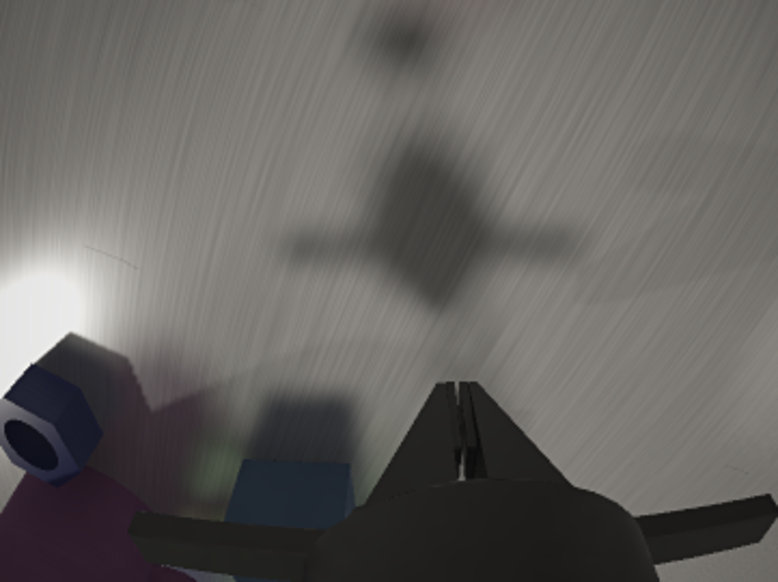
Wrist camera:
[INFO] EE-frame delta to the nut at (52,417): 12.9 centimeters to the left, then 1.8 centimeters down, then 0.5 centimeters forward.
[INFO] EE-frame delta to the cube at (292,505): 4.9 centimeters to the left, then 4.8 centimeters down, then 0.4 centimeters forward.
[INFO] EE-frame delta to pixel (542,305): 2.5 centimeters to the right, then 1.2 centimeters up, then 2.4 centimeters forward.
